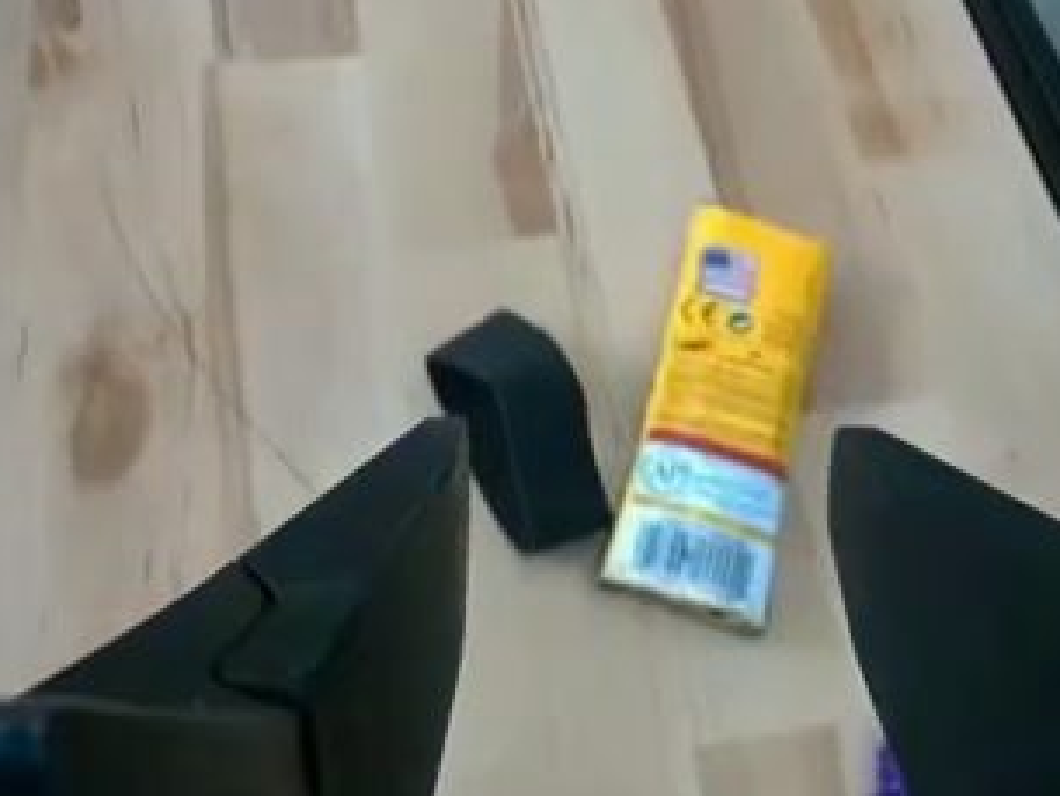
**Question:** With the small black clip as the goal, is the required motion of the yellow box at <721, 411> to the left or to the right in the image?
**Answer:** left

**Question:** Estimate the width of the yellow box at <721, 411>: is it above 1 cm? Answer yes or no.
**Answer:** yes

